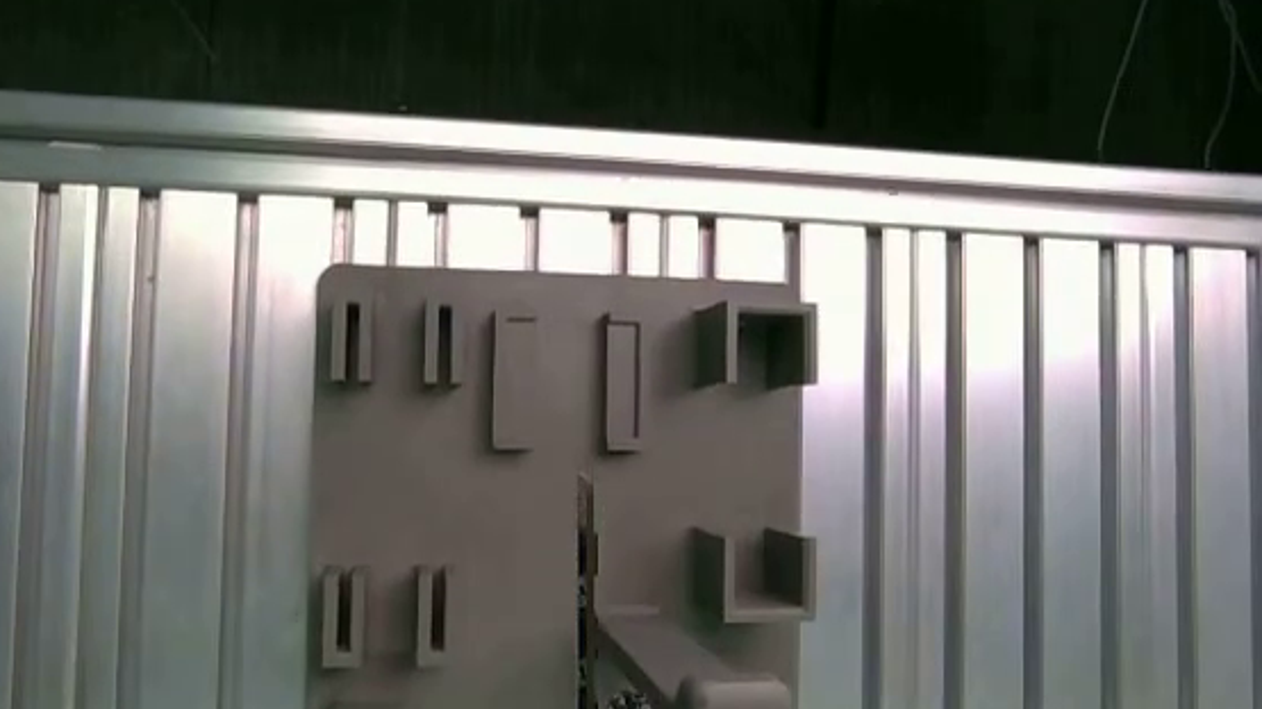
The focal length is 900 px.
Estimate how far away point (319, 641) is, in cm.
36.2
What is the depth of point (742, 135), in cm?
122.0
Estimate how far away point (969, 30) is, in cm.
128.4
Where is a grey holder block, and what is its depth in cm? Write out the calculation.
Location: (744, 585)
Edge pixels: (692, 577), (815, 577)
Apparent size = 815 - 692 = 123 px
Actual size ≈ 5.0 cm
Distance = focal length * actual size / apparent size = 900 * 5.0 / 123 = 36.6 cm
